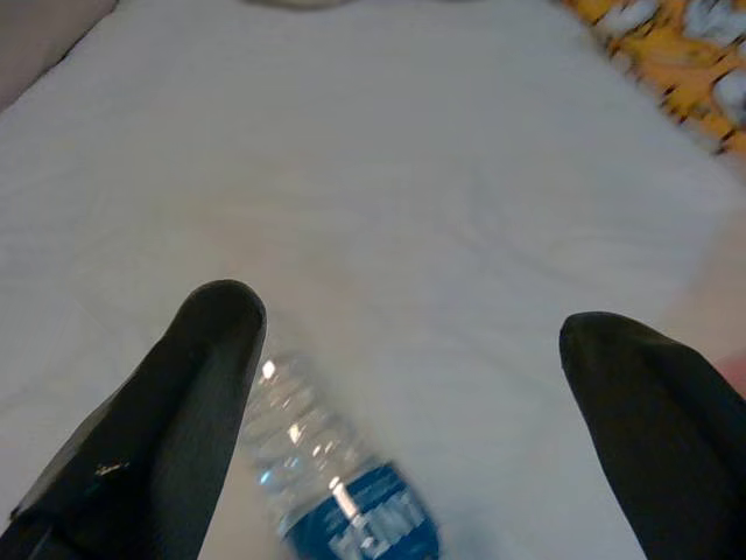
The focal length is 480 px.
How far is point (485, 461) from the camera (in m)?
0.25
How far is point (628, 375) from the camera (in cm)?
8.0
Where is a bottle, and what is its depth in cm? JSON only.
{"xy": [343, 504], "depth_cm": 20.1}
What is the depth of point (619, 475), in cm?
8.3
